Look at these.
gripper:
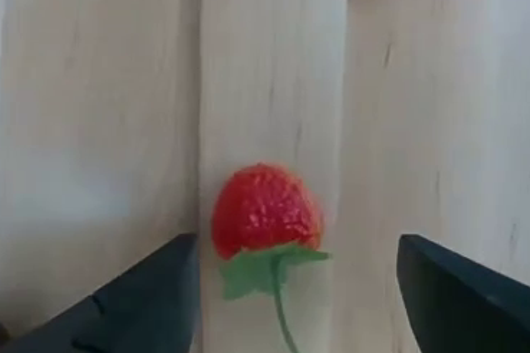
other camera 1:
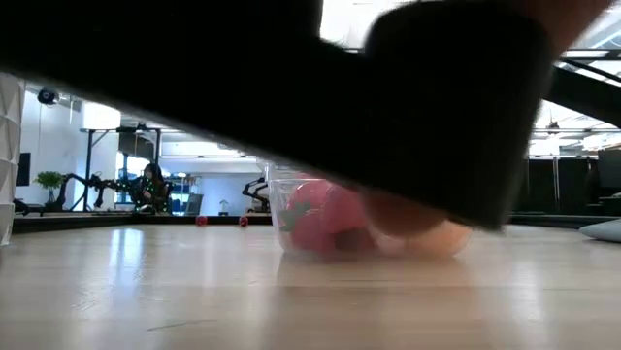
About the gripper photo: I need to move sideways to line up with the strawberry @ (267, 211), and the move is 0.4 in to the left.
